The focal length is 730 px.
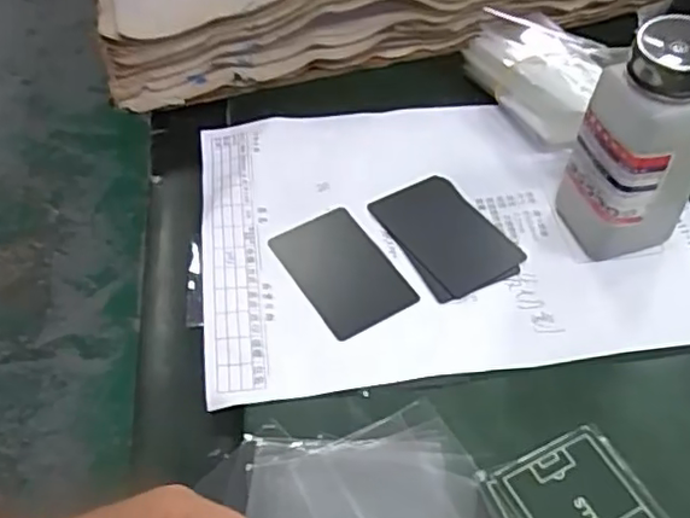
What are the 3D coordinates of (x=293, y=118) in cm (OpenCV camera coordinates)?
(-3.5, -9.5, 49.9)

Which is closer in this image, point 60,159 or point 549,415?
point 549,415

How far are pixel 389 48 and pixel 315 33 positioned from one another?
60 mm

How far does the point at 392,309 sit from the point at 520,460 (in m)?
0.109

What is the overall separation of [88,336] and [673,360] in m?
1.179

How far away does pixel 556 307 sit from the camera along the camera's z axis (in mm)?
403

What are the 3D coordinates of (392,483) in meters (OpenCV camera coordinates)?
(0.022, 0.104, 0.336)

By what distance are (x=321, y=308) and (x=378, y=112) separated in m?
0.166

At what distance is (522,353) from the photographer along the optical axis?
383mm

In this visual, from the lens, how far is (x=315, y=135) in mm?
495

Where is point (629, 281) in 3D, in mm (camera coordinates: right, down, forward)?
(161, 13, 414)

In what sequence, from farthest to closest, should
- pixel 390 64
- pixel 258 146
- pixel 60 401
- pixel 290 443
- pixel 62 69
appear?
1. pixel 62 69
2. pixel 60 401
3. pixel 390 64
4. pixel 258 146
5. pixel 290 443

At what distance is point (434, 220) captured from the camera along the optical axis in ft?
1.462

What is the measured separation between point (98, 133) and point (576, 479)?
1571 mm

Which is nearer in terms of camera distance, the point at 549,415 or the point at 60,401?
the point at 549,415

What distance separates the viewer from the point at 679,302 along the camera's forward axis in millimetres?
399

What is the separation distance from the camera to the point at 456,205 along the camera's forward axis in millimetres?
454

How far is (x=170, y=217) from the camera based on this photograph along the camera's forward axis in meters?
0.461

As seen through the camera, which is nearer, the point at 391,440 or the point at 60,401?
the point at 391,440

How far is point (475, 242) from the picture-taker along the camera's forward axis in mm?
431

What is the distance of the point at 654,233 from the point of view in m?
0.416

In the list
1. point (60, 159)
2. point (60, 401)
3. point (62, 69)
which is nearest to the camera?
point (60, 401)

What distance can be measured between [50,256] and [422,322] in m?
1.259
